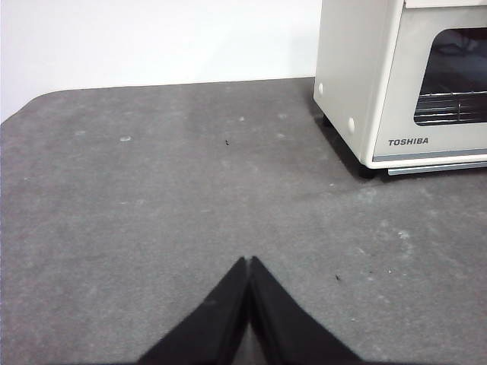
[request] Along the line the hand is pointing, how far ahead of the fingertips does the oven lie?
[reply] ~216 mm
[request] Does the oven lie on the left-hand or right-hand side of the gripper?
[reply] right
